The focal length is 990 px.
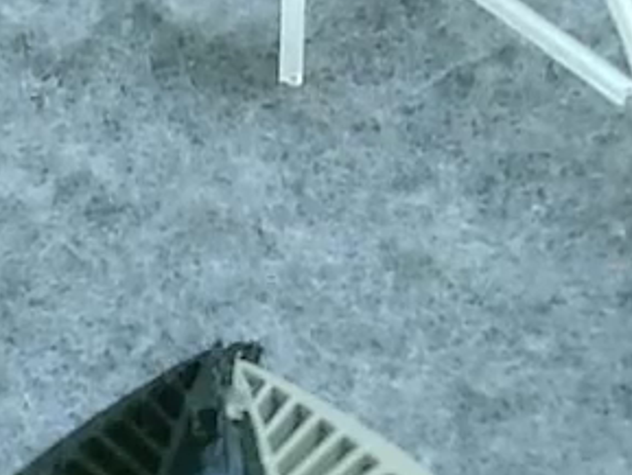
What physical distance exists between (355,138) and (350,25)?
0.015 meters

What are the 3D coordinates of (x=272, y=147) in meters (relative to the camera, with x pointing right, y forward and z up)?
(-0.006, 0.132, 0.012)

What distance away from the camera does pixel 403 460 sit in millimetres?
107

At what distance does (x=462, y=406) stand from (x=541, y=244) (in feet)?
0.076

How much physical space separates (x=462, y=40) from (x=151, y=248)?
0.163ft

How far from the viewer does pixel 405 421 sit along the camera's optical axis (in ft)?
0.425

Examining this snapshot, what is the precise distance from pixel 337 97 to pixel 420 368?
0.123ft

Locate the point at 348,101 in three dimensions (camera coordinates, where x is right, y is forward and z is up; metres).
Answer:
(0.004, 0.132, 0.018)

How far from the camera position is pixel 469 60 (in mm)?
131

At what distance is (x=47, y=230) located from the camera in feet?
0.440

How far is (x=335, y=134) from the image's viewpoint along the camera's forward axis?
132 millimetres

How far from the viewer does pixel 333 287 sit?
0.131 m

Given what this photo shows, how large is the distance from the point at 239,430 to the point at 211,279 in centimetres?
2.2

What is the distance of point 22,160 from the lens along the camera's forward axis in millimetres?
135

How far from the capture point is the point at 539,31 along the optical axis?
13.0cm

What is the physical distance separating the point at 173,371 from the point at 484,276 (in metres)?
0.042

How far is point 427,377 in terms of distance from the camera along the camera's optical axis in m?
0.129

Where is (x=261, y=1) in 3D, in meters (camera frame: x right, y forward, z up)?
(-0.007, 0.133, 0.032)
